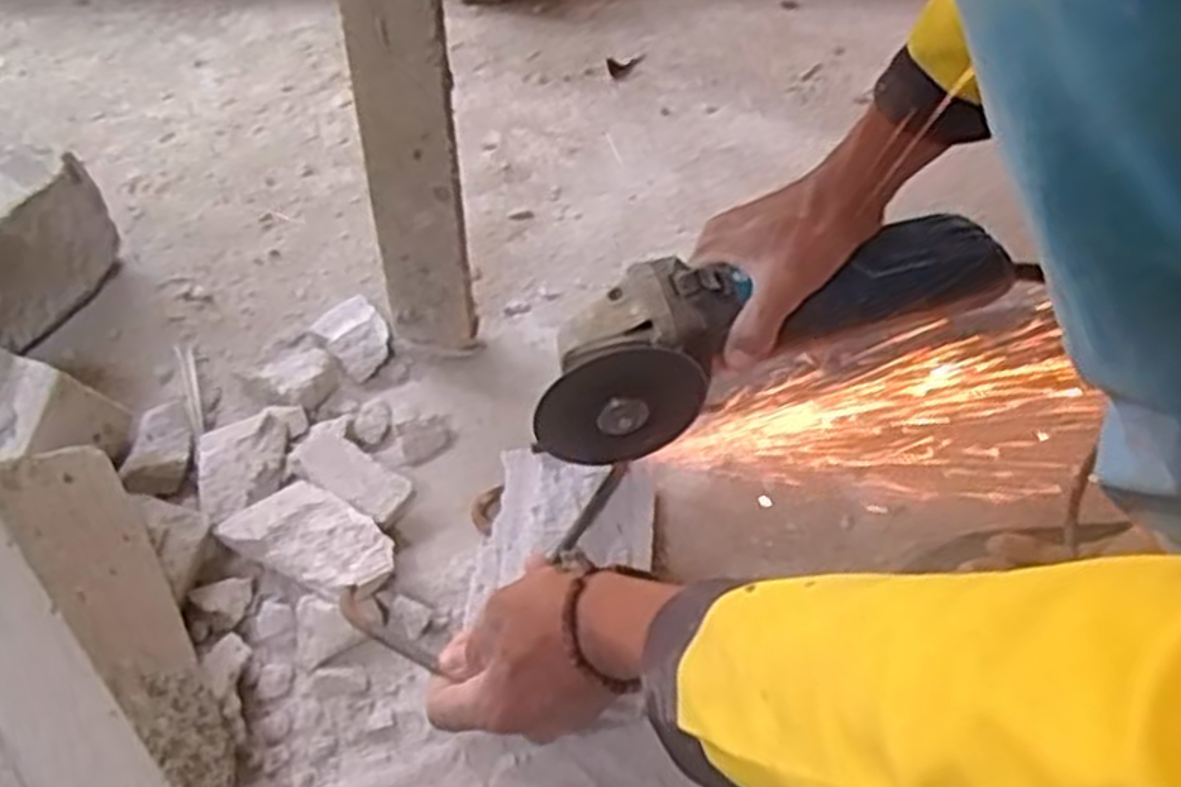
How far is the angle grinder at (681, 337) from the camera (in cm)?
59.6
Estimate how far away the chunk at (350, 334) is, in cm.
73.7
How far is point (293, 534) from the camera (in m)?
0.610
